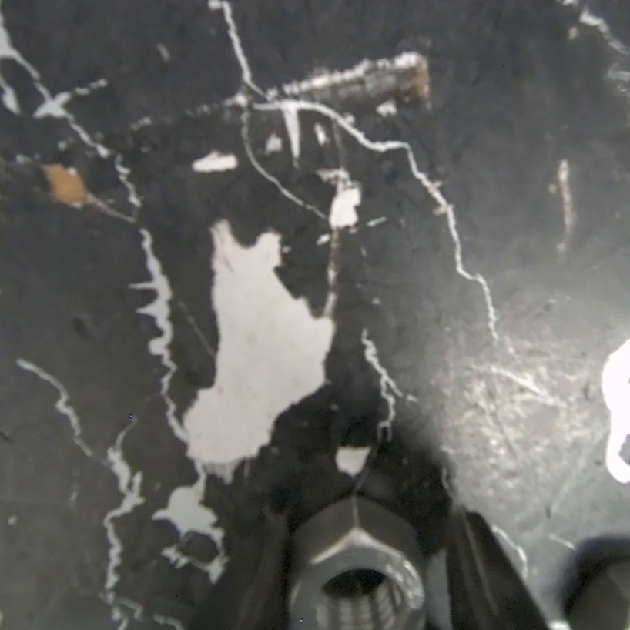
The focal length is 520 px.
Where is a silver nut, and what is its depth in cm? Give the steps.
Location: (355, 591)
Edge pixels: (289, 584), (423, 584)
Apparent size = 423 - 289 = 134 px
True size: about 2.2 cm
Distance from the camera = focal length * true size / apparent size = 520 * 2.2 / 134 = 8.5 cm
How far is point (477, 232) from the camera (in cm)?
8.6
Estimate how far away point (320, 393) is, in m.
0.087
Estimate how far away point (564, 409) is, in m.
0.093
